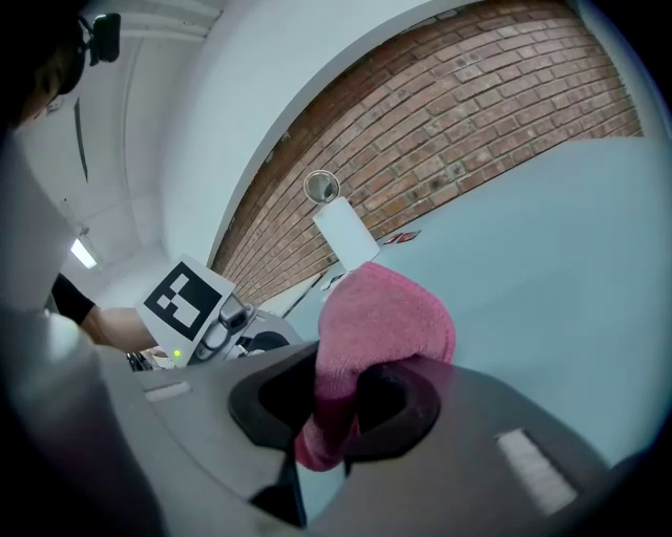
**The spot at (323, 256) is how far from the camera?**
Around 35.0 in.

**Give me the depth of the spot at (324, 243).**
It's about 33.3 in away.

**From where this photo was taken, how far away is the spot at (450, 233)?**
Approximately 12.0 in.

**what is distance of the spot at (249, 242) to the camera**
About 45.3 in from the camera.

